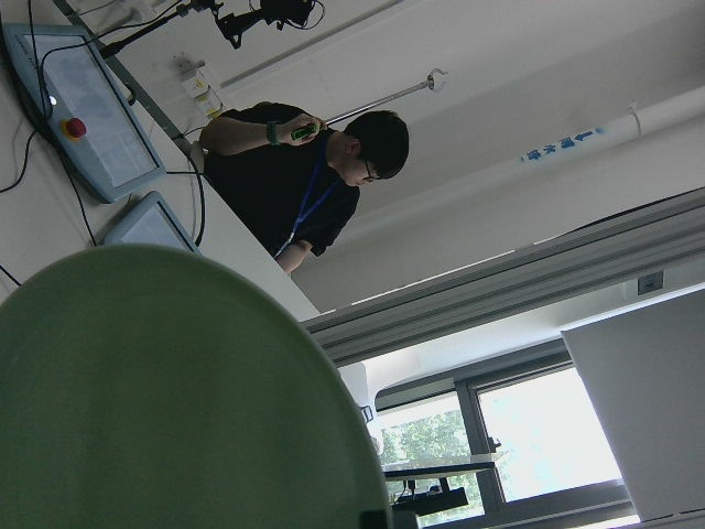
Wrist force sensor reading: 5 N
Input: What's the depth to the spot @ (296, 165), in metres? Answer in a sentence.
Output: The spot @ (296, 165) appears at a camera distance of 1.60 metres.
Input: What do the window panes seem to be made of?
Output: Clear glass
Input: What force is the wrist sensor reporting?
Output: The wrist sensor is reporting a force of 5 N.
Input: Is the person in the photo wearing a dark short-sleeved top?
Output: Yes, the person's top is dark with short sleeves.
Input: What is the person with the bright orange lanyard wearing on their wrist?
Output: The lanyard is actually blue, and the person has a band or watch on their wrist.
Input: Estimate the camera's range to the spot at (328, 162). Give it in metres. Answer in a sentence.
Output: Looking through the camera, the spot at (328, 162) is about 1.59 metres away.
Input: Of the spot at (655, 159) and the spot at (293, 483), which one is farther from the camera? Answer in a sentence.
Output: Ranking the spot at (293, 483) and the spot at (655, 159) by depth, the farther comes out as the spot at (655, 159).
